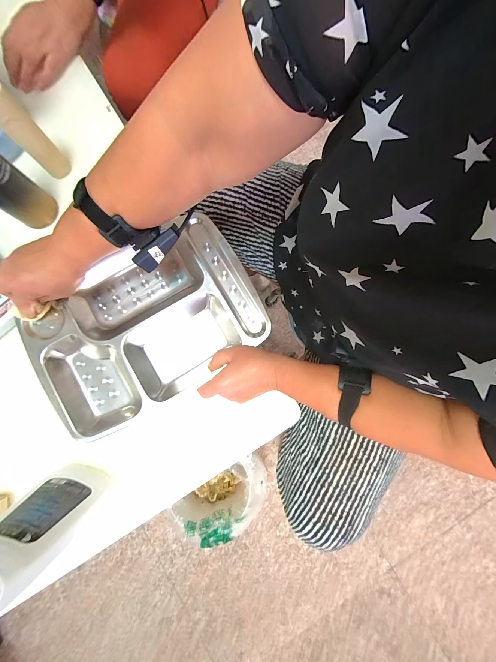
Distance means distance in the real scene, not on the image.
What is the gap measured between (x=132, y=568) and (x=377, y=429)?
876 mm

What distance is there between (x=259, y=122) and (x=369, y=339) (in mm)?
211

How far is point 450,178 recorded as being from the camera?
0.149 metres

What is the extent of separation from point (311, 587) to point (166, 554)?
0.439m

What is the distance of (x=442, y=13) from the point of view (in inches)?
4.61

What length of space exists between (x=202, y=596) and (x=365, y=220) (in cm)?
102.5

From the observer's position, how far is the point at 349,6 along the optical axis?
12.8 cm

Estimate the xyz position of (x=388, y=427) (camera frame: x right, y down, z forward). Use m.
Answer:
(0.150, 0.104, 0.266)

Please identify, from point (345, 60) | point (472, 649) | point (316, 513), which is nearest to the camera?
point (345, 60)

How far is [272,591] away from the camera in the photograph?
0.722 meters

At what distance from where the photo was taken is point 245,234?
0.454 metres

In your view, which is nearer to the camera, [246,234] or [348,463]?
[348,463]

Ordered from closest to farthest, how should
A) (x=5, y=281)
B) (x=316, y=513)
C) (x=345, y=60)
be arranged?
(x=345, y=60) → (x=5, y=281) → (x=316, y=513)

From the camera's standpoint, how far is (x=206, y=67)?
0.179 meters

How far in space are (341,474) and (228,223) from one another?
17.42 inches

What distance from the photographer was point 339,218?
222 millimetres

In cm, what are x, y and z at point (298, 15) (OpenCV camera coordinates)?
(2.8, -17.6, 13.8)

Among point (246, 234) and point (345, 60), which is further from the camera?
point (246, 234)

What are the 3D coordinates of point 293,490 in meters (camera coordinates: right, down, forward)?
(0.071, 0.249, 0.388)

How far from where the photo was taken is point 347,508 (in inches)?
13.61

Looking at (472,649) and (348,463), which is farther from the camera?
(472,649)

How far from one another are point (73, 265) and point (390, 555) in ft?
3.526

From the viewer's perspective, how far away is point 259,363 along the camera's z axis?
32.4cm
